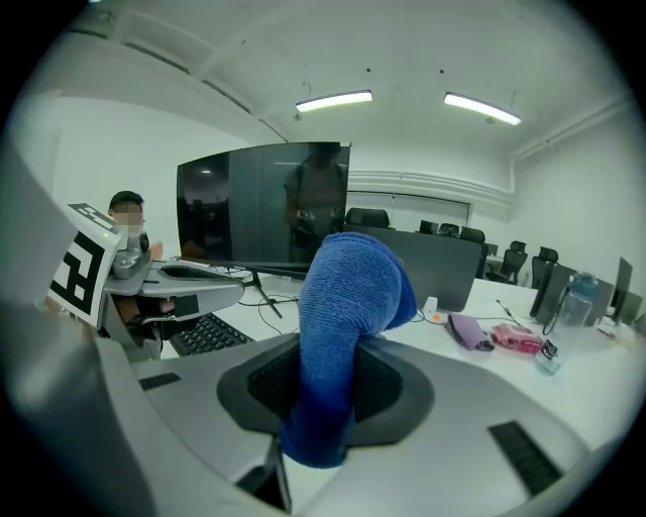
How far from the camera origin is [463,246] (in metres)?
0.370

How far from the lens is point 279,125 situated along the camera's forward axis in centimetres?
287.5

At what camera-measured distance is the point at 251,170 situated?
0.362 m

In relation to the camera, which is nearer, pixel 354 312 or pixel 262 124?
pixel 354 312

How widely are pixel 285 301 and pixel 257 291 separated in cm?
12.2

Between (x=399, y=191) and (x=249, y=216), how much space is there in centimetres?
328.8

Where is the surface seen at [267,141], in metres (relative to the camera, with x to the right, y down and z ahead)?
(-1.307, -2.605, 2.790)

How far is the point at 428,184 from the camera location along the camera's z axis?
2427 millimetres

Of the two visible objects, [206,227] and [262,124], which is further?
[262,124]

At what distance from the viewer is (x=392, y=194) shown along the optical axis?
3048mm

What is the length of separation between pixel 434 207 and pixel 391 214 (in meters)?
0.971

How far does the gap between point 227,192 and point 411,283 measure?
0.639 meters

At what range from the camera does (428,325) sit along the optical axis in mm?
376

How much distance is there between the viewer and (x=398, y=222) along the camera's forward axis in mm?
3152

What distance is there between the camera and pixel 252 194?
1.254ft

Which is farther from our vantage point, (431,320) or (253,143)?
(253,143)

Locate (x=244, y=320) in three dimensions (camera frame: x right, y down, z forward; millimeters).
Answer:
(-214, 163, 355)

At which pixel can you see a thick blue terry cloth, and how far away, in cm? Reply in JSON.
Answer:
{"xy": [348, 288], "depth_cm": 8.2}
